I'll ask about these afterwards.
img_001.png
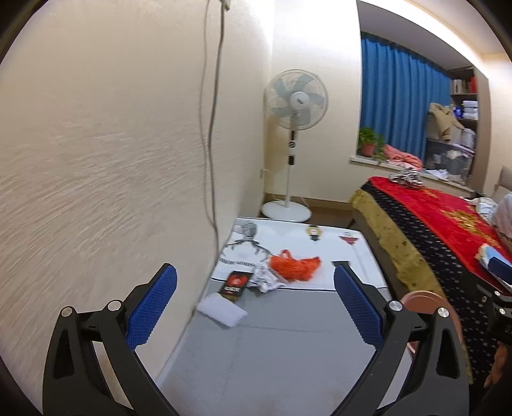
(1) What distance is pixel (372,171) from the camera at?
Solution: 1.552 meters
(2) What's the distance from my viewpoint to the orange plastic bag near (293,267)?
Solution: 0.466 meters
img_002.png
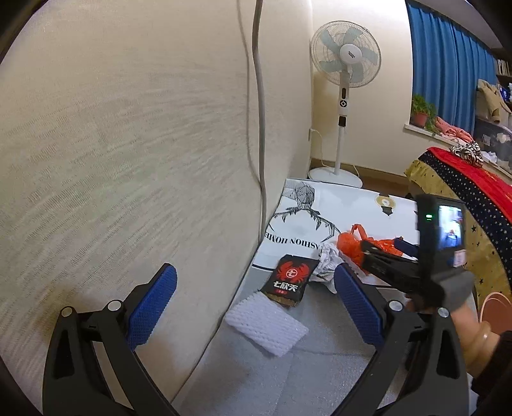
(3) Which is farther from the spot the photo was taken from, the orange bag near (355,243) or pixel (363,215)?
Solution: Pixel (363,215)
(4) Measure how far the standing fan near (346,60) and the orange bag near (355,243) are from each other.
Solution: 1.044 meters
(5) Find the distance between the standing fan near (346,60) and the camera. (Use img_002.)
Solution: 0.772 meters
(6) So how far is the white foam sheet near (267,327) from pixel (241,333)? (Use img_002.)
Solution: 0.036 meters
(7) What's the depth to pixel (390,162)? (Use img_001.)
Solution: 1.549 meters
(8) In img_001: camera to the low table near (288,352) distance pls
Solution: 0.289 meters
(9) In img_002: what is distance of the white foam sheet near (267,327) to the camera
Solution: 0.206 meters
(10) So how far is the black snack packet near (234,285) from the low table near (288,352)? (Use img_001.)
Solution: 0.197 meters
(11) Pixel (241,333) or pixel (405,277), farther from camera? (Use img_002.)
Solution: Pixel (241,333)
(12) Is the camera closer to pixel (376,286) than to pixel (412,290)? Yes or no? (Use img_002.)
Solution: No
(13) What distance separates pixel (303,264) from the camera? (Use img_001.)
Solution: 0.490 meters
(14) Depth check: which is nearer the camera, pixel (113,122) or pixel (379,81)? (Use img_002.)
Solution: Pixel (113,122)
